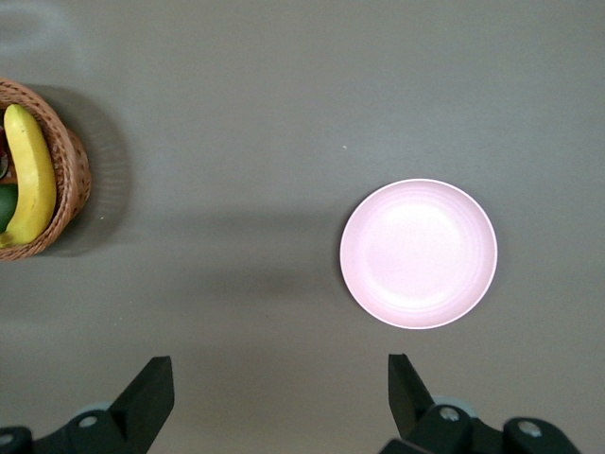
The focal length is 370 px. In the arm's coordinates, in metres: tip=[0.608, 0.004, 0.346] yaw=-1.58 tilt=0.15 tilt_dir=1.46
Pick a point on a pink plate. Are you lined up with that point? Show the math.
Pink plate: pixel (419, 248)
Where the gripper would land: (331, 246)
Offset right in the image ≈ 0.116 m
Offset up in the image ≈ 0.000 m
Image right, in the arm's axes = (cos(yaw), sin(yaw)) = (cos(-1.58), sin(-1.58)) = (-0.009, -1.000)
Image up, in the arm's axes = (-sin(yaw), cos(yaw)) = (1.000, -0.009)
Move = offset right · image right + offset up · image up = 0.116 · (-0.009, -1.000) + 0.000 · (1.000, -0.009) = (-0.001, -0.116) m
New position = tip + move = (0.608, 0.004) + (-0.001, -0.116) = (0.607, -0.112) m
Distance to move = √((-0.001)² + (-0.116)²) = 0.116 m
Lined up (within 0.02 m)? 0.116 ≥ 0.02, so no
